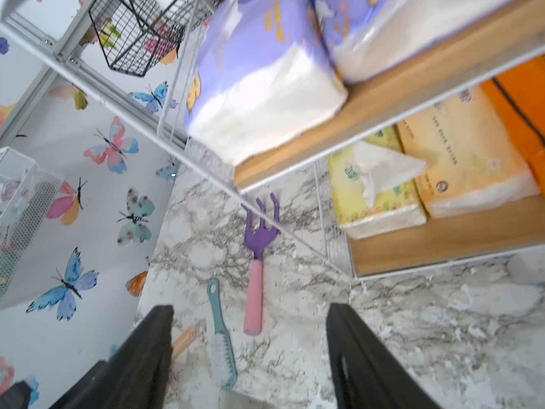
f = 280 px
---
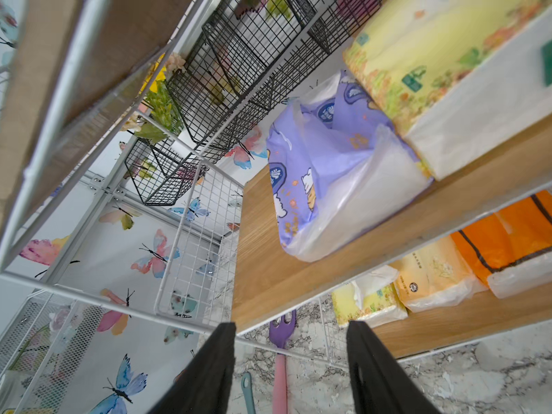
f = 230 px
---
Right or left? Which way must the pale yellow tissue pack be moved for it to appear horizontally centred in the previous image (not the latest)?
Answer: left
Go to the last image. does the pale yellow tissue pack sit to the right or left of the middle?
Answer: right
